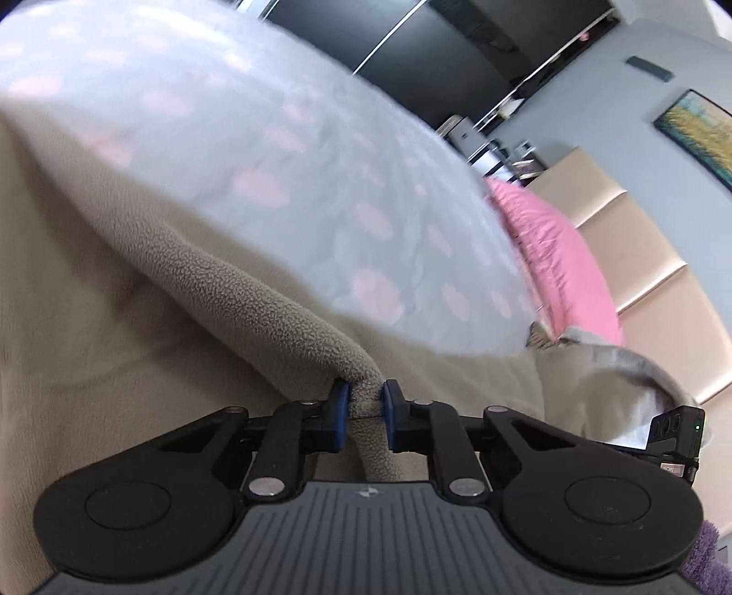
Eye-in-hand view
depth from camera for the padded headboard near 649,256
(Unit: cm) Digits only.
95.6
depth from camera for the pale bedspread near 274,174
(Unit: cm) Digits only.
36.4
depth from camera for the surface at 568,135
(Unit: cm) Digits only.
159.2
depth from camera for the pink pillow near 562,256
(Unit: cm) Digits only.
91.2
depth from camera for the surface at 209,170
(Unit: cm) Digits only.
29.2
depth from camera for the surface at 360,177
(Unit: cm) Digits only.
51.5
